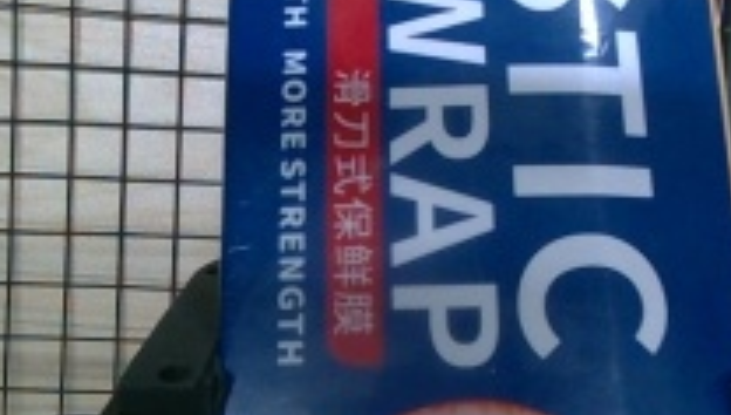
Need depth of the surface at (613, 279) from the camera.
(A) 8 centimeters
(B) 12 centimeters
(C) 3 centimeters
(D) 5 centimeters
A
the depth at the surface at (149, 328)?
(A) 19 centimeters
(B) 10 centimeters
A
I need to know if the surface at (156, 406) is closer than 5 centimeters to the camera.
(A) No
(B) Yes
A
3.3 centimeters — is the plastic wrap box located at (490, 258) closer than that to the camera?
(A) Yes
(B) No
B
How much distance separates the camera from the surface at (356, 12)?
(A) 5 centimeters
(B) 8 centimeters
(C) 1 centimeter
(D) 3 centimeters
B
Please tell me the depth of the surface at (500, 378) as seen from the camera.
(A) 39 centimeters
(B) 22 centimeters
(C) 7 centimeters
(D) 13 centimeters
C
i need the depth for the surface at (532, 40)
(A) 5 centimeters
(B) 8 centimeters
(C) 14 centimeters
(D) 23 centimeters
B
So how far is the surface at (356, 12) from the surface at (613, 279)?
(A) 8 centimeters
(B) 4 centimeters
B
